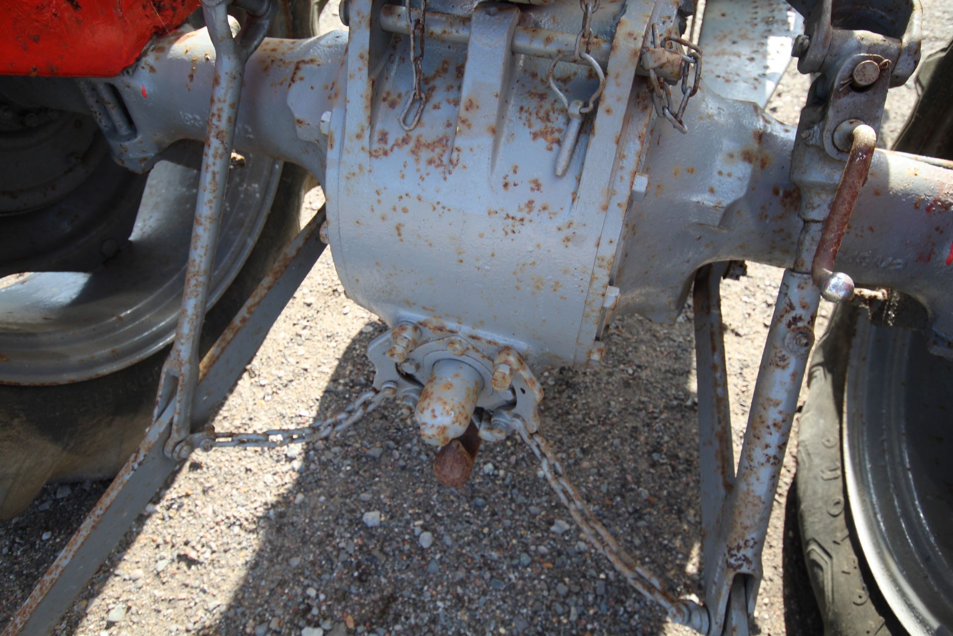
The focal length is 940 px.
How far from the camera would you say the metal lever at pixel column 844, row 209 is? -> Roughly 34.0 in.
